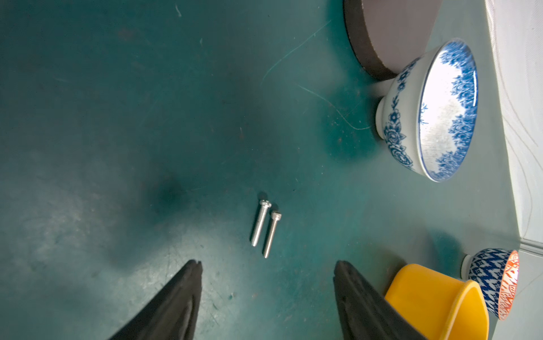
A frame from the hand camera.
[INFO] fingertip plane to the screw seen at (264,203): 5.3 cm
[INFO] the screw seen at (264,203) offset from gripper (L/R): Left by 0.3 cm
